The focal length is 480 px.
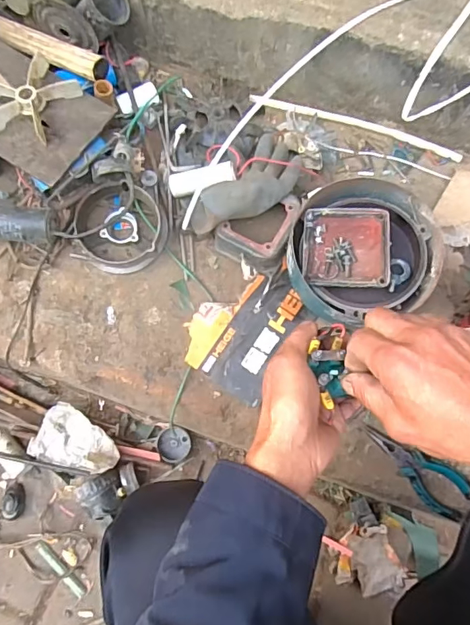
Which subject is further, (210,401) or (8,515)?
(8,515)

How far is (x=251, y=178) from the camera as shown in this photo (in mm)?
657

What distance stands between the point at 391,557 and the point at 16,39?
97.0cm

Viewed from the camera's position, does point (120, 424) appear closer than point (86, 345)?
No

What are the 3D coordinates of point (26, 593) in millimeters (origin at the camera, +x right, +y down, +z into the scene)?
(-319, 431, 743)

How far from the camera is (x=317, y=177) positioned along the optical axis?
73.7cm

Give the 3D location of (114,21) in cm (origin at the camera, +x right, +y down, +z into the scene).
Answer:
(-17.8, -43.0, 69.9)

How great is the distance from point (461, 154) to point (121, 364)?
0.618 m

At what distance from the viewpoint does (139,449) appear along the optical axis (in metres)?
0.777

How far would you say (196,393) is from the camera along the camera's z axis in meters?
0.676

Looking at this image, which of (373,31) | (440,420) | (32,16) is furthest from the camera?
(32,16)

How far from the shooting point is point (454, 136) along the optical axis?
73.1 cm

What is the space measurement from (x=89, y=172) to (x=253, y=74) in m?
0.305

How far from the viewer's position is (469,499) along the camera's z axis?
24.45 inches

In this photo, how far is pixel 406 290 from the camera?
2.071 feet

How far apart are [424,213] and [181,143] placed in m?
0.378

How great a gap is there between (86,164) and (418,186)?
506 mm

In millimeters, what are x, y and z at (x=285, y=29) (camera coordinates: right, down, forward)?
(71, -398, 661)

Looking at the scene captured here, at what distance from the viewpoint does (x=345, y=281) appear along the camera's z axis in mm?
613

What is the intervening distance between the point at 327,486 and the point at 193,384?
29.3 centimetres

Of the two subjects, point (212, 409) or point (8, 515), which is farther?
point (8, 515)

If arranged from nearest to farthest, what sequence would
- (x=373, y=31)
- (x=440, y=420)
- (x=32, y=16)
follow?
1. (x=440, y=420)
2. (x=373, y=31)
3. (x=32, y=16)

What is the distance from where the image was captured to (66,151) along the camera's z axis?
26.21 inches
